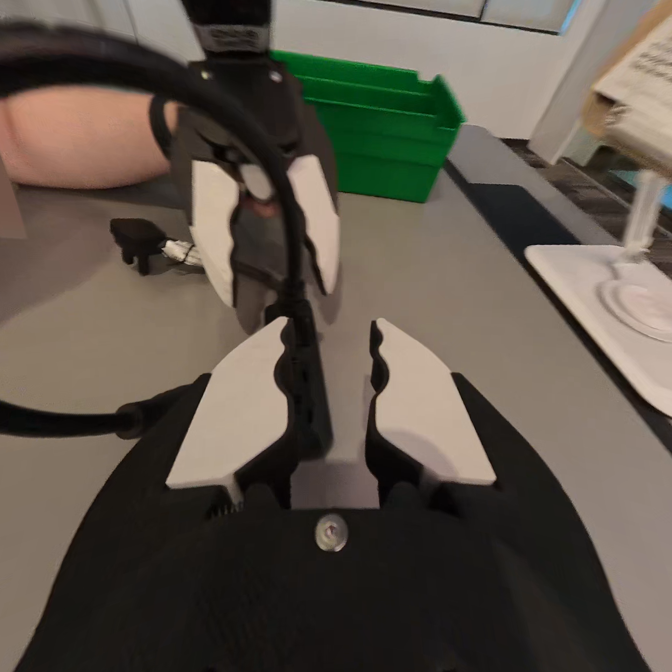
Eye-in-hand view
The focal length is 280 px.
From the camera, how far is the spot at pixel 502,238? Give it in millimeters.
~366 millimeters
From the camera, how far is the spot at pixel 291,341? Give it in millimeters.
~122 millimeters
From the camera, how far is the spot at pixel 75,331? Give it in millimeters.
~223 millimeters
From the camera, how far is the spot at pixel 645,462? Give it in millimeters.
~204 millimeters
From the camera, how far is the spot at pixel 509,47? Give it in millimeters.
~2232 millimeters
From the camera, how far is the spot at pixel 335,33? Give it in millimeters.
~2042 millimeters
